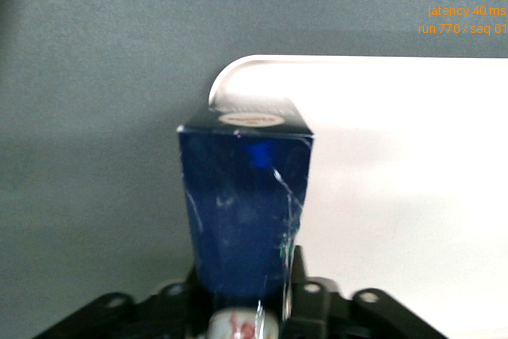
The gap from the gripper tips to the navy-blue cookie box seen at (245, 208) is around 0.07 m.
